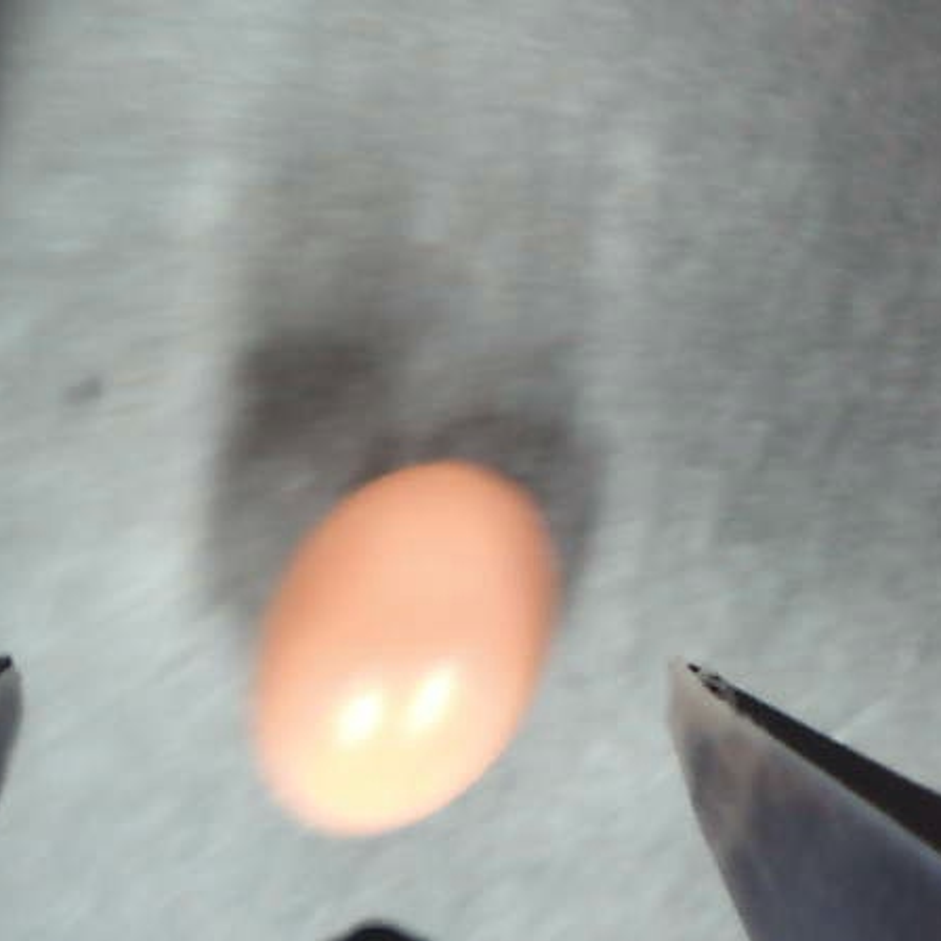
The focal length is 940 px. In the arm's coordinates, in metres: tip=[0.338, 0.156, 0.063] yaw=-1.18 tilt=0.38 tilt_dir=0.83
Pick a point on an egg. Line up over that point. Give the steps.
Egg: at (404, 641)
Where the gripper would land: (386, 704)
Gap right in the picture ≈ 0.002 m
Gap up in the picture ≈ 0.009 m
Picture right, in the arm's axes = (cos(yaw), sin(yaw)) = (cos(-1.18), sin(-1.18)) = (0.381, -0.925)
Picture up, in the arm's axes = (-sin(yaw), cos(yaw)) = (0.925, 0.381)
Move = gap right × picture right + gap up × picture up = 0.002 × (0.381, -0.925) + 0.009 × (0.925, 0.381) = (0.009, 0.002) m
Target = tip + move = (0.338, 0.156) + (0.009, 0.002) = (0.347, 0.158) m
Distance to move = √(0.009² + 0.002²) = 0.009 m
Lined up before moving (within 0.02 m)? 0.009 < 0.02, so yes
